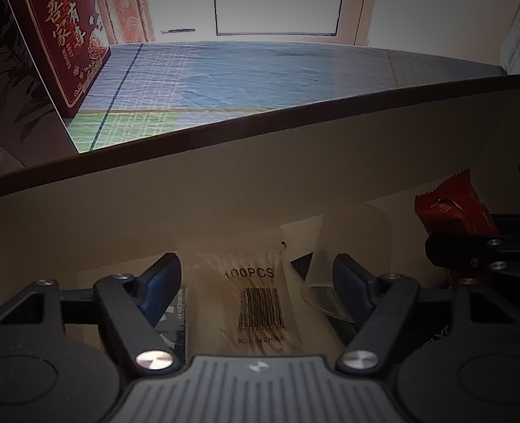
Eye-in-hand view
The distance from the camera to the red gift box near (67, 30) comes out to 9.7 inches.
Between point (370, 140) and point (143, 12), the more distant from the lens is point (143, 12).
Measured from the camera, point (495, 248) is 4.9 inches away.
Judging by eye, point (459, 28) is 23.7 inches from the camera.
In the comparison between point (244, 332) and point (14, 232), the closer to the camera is point (14, 232).
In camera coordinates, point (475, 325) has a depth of 2.6 inches.
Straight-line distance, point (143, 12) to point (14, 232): 46.3 inches.
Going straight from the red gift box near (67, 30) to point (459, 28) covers 29.5 inches.
